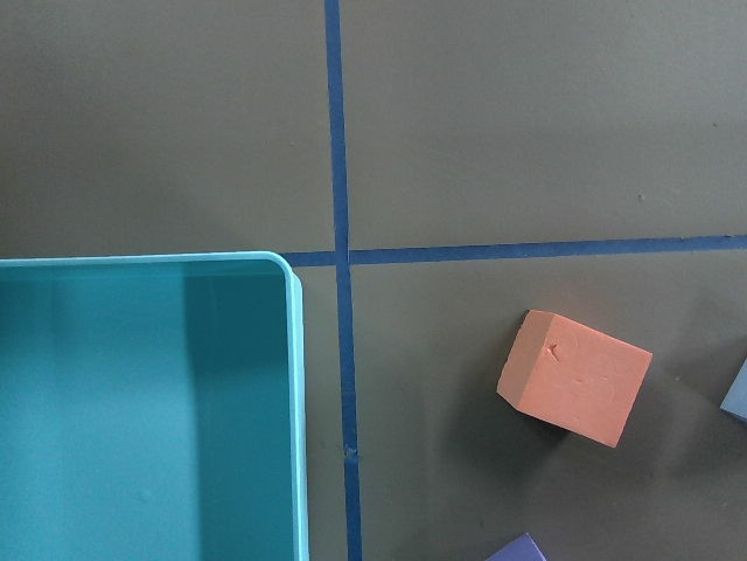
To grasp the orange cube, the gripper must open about 7.8 centimetres.
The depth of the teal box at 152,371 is 37.0 centimetres.
